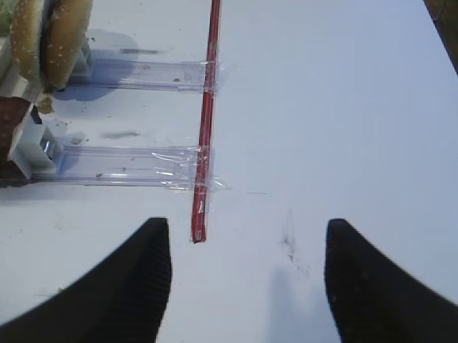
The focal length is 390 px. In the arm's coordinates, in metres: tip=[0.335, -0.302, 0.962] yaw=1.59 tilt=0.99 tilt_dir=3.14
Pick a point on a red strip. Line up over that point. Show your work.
Red strip: at (206, 112)
Spot straight below the gripper: (237, 336)
Offset right in the picture ≈ -0.032 m
Offset up in the picture ≈ 0.193 m
Picture right, in the arm's axes = (cos(yaw), sin(yaw)) = (cos(1.59), sin(1.59)) = (-0.019, 1.000)
Picture up, in the arm's axes = (-sin(yaw), cos(yaw)) = (-1.000, -0.019)
Move = offset right × picture right + offset up × picture up = -0.032 × (-0.019, 1.000) + 0.193 × (-1.000, -0.019) = (-0.192, -0.036) m
New position = tip + move = (0.335, -0.302) + (-0.192, -0.036) = (0.143, -0.338) m
Distance to move = √((-0.192)² + (-0.036)²) = 0.195 m
Lined up to begin with (within 0.02 m)? 0.195 ≥ 0.02, so no
